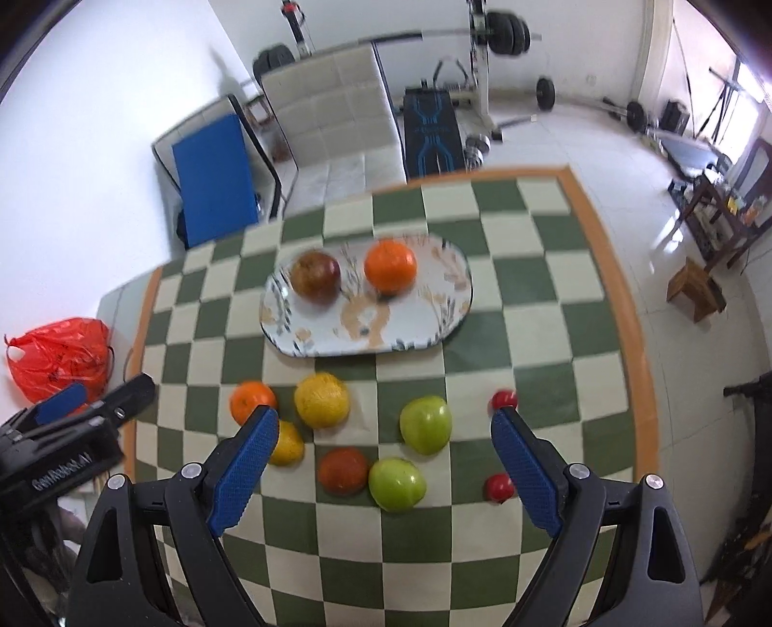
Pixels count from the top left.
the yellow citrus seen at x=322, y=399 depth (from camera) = 29.0 centimetres
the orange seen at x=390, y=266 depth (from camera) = 33.1 centimetres
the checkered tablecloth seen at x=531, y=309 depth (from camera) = 33.4 centimetres
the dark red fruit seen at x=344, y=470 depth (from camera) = 26.7 centimetres
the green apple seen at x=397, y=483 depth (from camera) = 25.6 centimetres
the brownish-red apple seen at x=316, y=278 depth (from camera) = 33.9 centimetres
